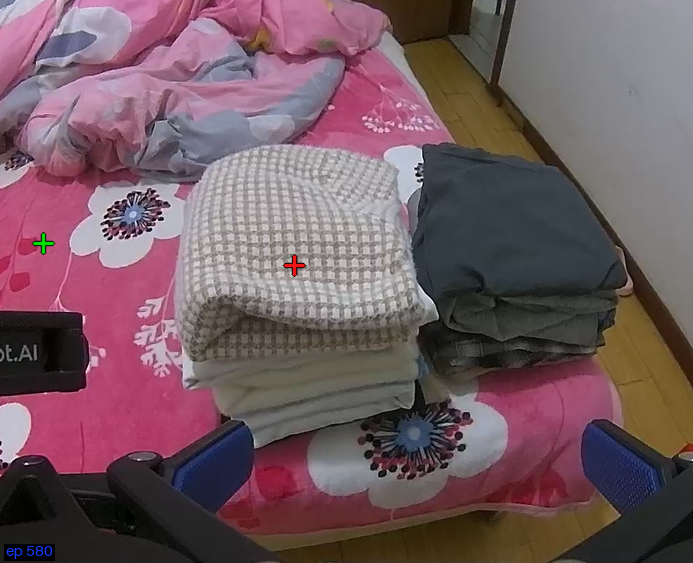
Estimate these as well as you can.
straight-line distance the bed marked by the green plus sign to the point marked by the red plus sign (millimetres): 611
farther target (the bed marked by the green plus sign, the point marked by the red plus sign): bed marked by the green plus sign
